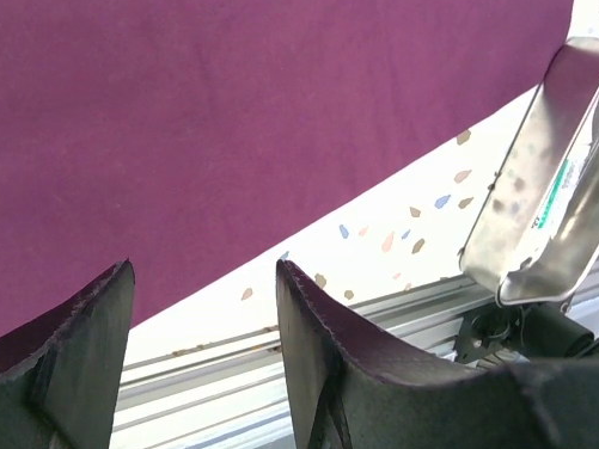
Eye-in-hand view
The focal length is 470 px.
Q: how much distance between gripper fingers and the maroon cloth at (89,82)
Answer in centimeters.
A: 11.3cm
